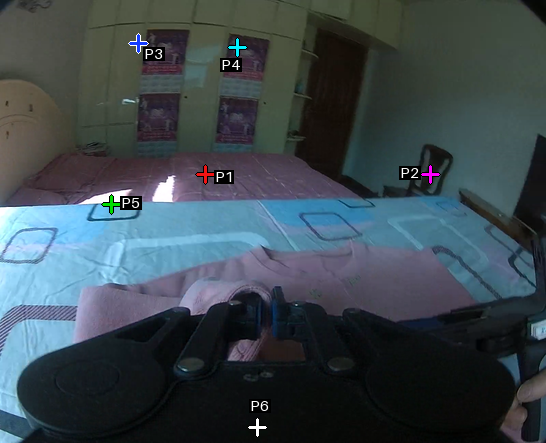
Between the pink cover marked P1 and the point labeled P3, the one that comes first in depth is the pink cover marked P1.
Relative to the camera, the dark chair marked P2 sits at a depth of 2.20 m.
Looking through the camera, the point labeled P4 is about 1.89 m away.
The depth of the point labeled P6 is 0.04 m.
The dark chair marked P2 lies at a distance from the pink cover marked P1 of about 2.23 m.
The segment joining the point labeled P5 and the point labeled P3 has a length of 2.11 m.
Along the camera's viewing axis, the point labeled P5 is 0.44 m out.
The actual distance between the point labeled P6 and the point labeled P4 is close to 2.56 m.
